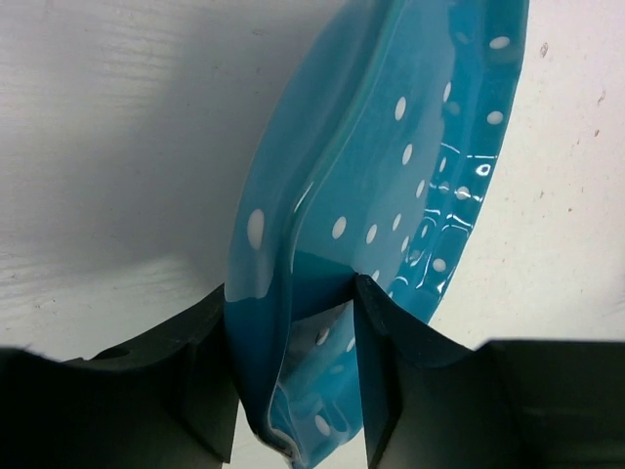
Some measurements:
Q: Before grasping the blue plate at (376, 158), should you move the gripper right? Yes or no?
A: yes
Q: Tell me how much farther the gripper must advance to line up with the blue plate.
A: about 0.031 m
